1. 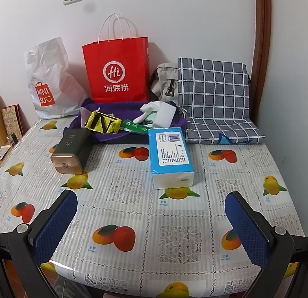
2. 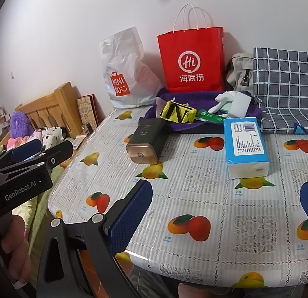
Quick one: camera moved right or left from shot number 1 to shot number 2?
left
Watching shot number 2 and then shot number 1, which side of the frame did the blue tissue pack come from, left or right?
right
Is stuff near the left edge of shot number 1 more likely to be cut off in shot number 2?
no
